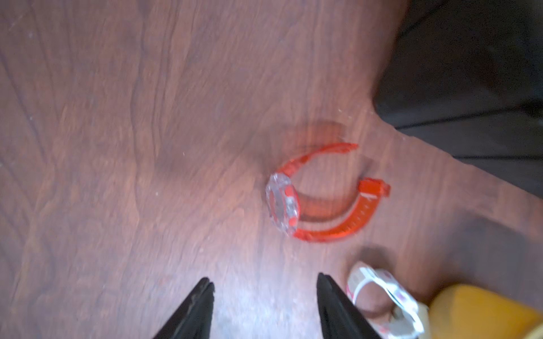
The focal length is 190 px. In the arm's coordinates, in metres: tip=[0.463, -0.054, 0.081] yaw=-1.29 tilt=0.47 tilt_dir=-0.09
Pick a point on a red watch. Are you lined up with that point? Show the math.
Red watch: pixel (293, 202)
Going straight down, the gripper lands at: (253, 232)
Error right in the image: about 0.022 m
Error up in the image: about 0.030 m
Image right, in the arm's axes = (cos(yaw), sin(yaw)) = (cos(-1.29), sin(-1.29)) = (0.277, -0.961)
Image up, in the arm's axes = (-sin(yaw), cos(yaw)) = (0.961, 0.277)
Move = error right * image right + error up * image up = 0.022 * (0.277, -0.961) + 0.030 * (0.961, 0.277) = (0.035, -0.013) m
Target = tip + move = (0.463, -0.054) + (0.035, -0.013) = (0.498, -0.067) m
Length of the move = sqrt(0.035^2 + (-0.013)^2) = 0.037 m
Lined up (within 0.02 m)? 0.037 >= 0.02, so no
